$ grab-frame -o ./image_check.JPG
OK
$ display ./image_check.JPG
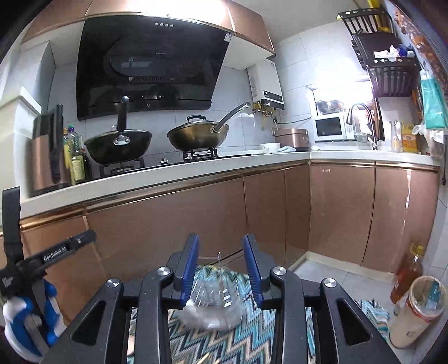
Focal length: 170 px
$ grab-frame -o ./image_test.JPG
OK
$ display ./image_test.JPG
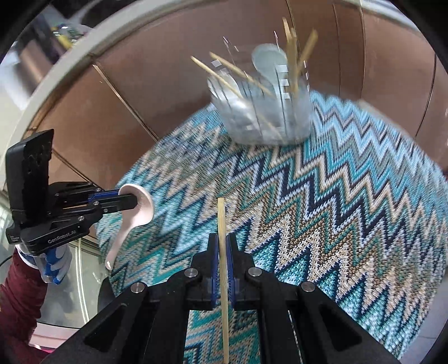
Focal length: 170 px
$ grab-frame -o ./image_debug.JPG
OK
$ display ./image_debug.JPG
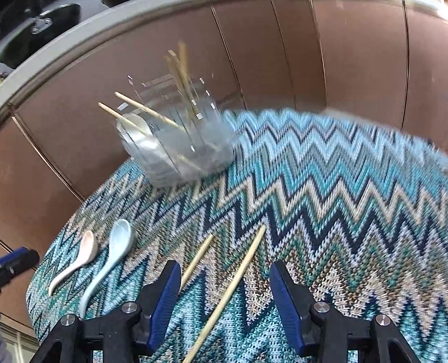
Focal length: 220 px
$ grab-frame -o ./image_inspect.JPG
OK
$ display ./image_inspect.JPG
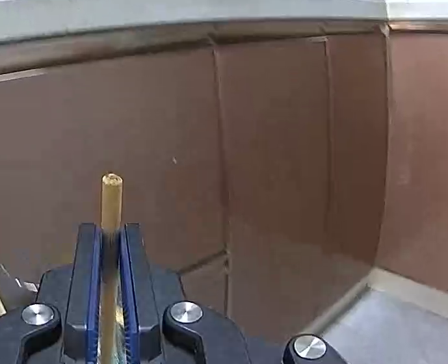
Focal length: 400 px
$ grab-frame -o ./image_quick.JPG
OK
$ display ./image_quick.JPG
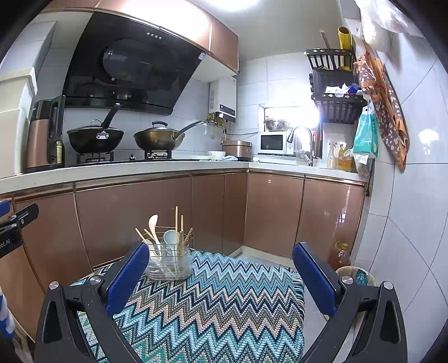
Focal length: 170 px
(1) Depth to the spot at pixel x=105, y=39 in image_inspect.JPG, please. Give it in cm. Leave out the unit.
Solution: 40.4
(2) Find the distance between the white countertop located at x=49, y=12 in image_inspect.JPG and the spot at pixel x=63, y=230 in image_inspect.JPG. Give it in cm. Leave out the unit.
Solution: 23.9
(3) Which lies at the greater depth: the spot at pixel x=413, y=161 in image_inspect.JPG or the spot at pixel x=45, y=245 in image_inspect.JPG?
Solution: spot at pixel x=413, y=161 in image_inspect.JPG
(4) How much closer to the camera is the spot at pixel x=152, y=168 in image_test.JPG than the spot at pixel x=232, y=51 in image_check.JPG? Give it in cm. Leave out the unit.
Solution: 62.4
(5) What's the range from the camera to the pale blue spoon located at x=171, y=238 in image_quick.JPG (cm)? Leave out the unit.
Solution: 47.9
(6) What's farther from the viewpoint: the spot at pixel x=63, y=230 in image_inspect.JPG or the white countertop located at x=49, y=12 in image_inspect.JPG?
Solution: spot at pixel x=63, y=230 in image_inspect.JPG
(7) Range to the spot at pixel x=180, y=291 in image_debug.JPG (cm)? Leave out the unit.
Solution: 19.4
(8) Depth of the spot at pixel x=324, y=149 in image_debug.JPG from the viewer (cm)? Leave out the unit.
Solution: 28.6
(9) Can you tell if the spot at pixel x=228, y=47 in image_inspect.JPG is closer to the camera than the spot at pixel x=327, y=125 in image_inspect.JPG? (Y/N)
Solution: Y
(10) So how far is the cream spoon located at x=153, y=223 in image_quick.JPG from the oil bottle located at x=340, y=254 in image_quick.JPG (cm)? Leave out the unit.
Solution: 108.3
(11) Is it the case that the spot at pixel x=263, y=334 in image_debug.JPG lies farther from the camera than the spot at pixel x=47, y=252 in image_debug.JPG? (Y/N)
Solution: N
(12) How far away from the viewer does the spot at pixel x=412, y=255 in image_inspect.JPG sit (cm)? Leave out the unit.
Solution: 101.7
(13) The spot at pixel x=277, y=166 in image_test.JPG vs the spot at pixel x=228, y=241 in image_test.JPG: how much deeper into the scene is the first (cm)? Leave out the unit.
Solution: 12.5
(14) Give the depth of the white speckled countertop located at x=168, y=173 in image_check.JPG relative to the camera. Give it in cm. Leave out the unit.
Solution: 48.9
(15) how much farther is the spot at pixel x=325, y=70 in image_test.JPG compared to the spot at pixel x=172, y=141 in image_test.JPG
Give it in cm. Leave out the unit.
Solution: 12.6
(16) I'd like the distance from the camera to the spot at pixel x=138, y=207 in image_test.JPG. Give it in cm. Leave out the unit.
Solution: 18.1
